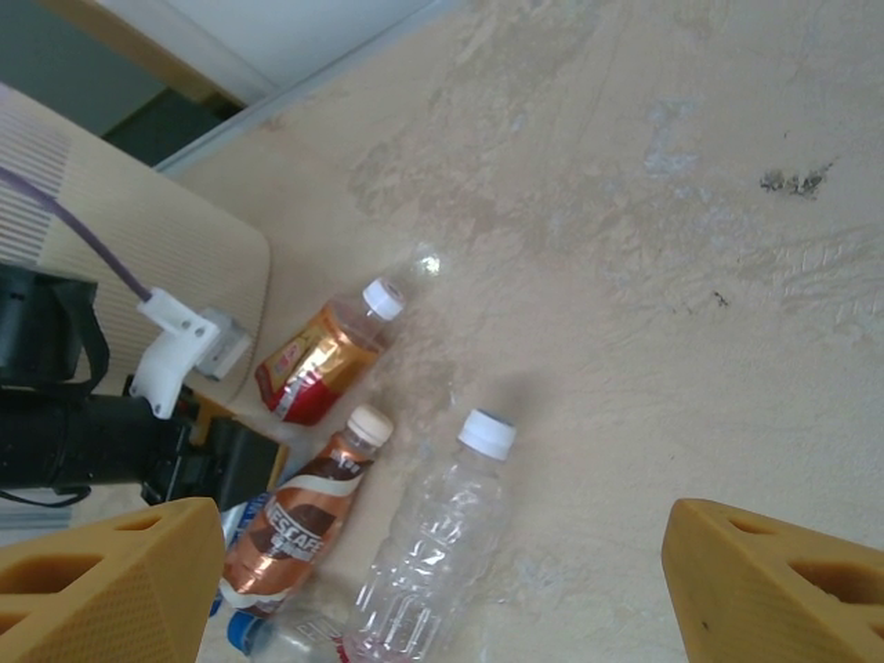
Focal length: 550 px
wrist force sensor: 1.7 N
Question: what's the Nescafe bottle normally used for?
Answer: holding a coffee drink

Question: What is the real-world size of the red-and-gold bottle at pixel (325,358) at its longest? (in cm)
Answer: Roughly 13.1cm

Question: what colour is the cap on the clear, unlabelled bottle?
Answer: The cap is white.

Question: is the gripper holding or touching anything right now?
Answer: No, there's nothing between the two gripper fingers.

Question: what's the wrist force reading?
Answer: 1.7 N

